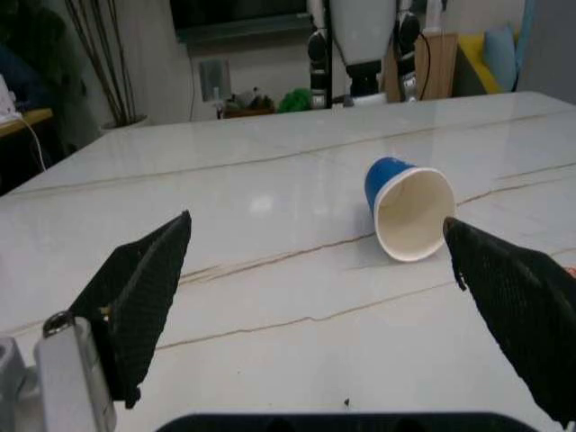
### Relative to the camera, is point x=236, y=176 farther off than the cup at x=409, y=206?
Yes.

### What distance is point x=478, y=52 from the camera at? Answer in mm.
Approximately 2049 mm.

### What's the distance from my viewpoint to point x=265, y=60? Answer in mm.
Approximately 2386 mm.

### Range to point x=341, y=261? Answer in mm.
Approximately 362 mm.

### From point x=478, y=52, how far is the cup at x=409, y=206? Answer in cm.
Approximately 226.2 cm.

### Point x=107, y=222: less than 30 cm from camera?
No.

